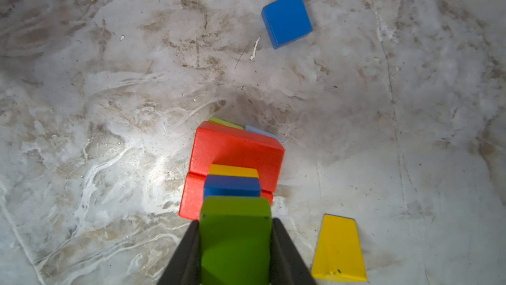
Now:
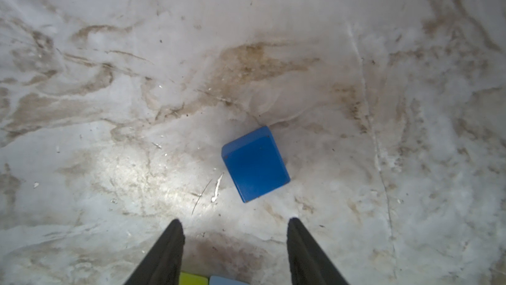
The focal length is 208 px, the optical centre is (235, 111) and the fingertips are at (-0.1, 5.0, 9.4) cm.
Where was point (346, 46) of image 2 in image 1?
out of view
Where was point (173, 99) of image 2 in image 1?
out of view
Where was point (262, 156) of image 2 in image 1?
[293, 7]
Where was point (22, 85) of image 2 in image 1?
out of view
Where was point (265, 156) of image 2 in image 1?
[295, 8]
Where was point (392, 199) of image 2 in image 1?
[392, 66]
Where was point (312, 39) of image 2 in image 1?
out of view
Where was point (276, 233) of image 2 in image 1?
[299, 91]
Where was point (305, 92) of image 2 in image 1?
out of view
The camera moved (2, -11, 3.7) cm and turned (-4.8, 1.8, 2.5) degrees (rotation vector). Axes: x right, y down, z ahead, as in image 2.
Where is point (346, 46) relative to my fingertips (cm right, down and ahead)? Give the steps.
Match in image 1: out of view, so can't triangulate
Estimated depth ~ 11.8 cm
Right of the camera ~ 6.3 cm
Down from the camera ~ -3.5 cm
From the fingertips = (right, down, depth) - fingertips = (6.3, -3.5, 11.8) - (-0.1, 5.0, 9.4) = (6.4, -8.5, 2.4) cm
Between the fingers? no
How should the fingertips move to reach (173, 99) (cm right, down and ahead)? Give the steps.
Match in image 1: out of view, so can't triangulate
Estimated depth ~ 12.1 cm
Right of the camera = (x - centre x) * depth / focal length = (173 - 235) * 12.1 / 208 = -3.6 cm
Down from the camera = (y - centre y) * depth / focal length = (99 - 111) * 12.1 / 208 = -0.7 cm
From the fingertips = (right, down, depth) - fingertips = (-3.6, -0.7, 12.1) - (-0.1, 5.0, 9.4) = (-3.5, -5.7, 2.7) cm
Between the fingers? no
